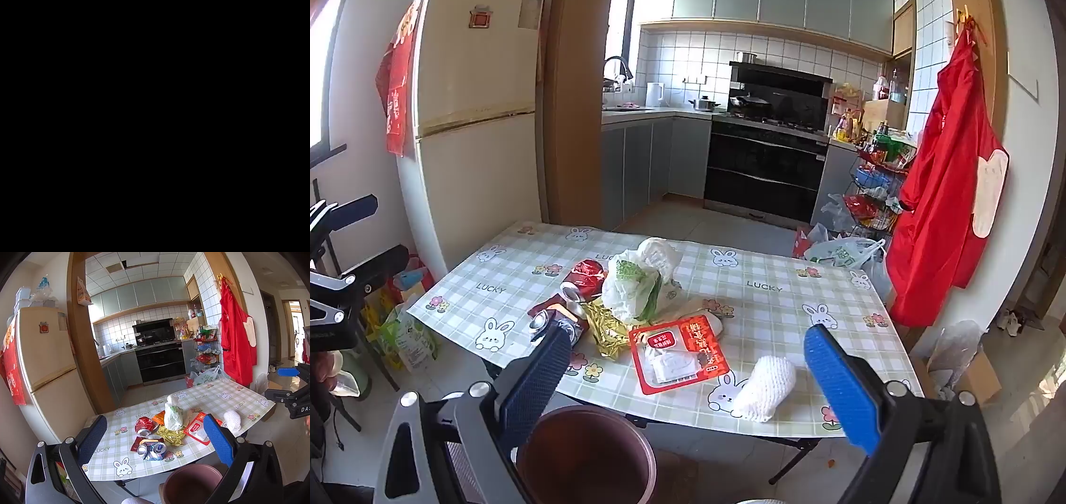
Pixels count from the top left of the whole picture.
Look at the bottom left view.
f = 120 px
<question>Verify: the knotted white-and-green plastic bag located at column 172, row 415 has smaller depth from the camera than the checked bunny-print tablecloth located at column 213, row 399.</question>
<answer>Yes.</answer>
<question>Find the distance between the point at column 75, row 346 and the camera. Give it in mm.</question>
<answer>795 mm.</answer>
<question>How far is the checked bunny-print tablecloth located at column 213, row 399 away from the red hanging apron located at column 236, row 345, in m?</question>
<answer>0.56 m.</answer>
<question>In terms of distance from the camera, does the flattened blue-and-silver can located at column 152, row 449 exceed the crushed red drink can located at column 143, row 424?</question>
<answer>No.</answer>
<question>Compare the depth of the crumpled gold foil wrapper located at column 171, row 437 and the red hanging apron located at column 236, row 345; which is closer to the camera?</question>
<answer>The crumpled gold foil wrapper.</answer>
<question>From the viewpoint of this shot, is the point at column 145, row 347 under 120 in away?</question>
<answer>Yes.</answer>
